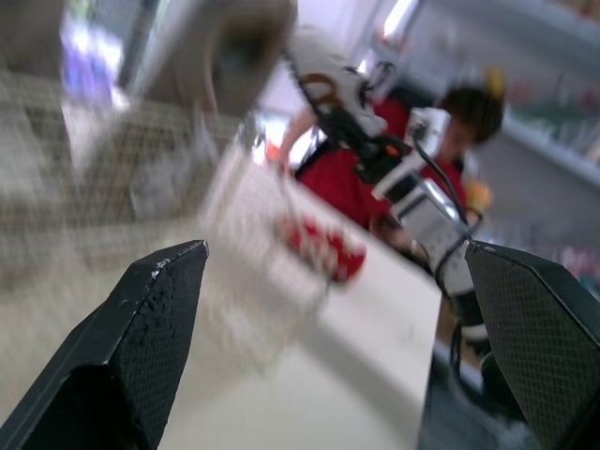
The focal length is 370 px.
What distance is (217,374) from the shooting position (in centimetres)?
30.3

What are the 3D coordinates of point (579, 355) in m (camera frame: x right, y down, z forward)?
(0.047, 0.022, 0.061)

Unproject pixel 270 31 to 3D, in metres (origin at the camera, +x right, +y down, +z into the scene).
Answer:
(-0.021, -0.128, 0.243)

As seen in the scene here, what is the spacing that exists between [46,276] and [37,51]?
187 mm

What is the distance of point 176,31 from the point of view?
0.749ft

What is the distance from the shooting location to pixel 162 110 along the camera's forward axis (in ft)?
0.788

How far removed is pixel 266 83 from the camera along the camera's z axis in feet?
0.928

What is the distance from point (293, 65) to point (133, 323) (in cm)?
39.6

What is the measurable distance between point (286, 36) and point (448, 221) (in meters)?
0.242

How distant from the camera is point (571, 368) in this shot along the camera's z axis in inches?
2.47

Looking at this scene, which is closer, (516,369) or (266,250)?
(516,369)

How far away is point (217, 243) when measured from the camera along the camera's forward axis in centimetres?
45.4

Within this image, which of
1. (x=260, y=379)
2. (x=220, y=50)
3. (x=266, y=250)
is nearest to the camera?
(x=220, y=50)

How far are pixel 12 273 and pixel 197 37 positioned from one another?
0.720ft

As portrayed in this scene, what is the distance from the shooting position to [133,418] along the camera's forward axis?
0.199 ft

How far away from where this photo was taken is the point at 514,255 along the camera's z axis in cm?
8.0

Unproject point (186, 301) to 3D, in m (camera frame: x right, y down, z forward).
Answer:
(-0.027, 0.018, 0.085)

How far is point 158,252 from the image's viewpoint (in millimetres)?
86

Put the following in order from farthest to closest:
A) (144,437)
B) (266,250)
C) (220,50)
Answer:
(266,250) → (220,50) → (144,437)

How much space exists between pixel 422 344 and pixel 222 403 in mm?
337

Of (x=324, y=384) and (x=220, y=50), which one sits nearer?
(x=220, y=50)

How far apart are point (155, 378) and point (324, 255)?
0.462 m

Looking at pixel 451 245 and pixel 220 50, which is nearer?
pixel 220 50
